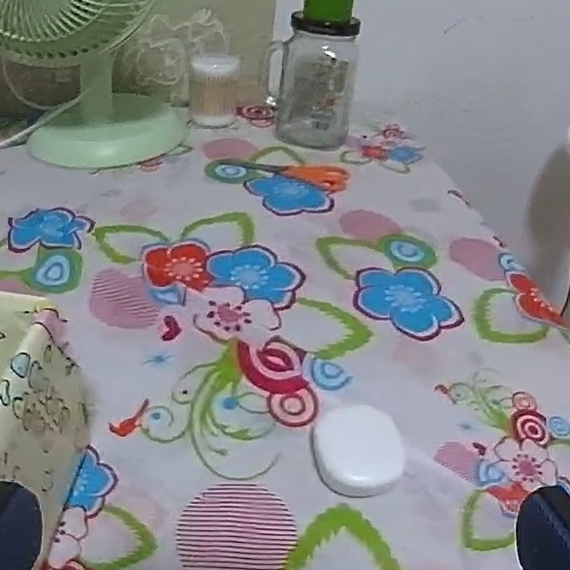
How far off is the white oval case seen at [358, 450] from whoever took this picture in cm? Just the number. 29.7
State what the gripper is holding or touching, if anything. Nothing that can be seen.
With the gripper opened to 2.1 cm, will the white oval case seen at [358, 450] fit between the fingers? No.
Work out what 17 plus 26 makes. 17 plus 26 makes 43.
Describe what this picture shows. A table with a flower-patterned cloth holds a fan, a glass jar with a handle, a small clear container, orange-handled scissors and a rounded white case, with a patterned yellowish object at the left and two dark gripper tips at the bottom corners.
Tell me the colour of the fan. The fan is pale green.
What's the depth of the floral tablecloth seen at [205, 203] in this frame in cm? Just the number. 50.8
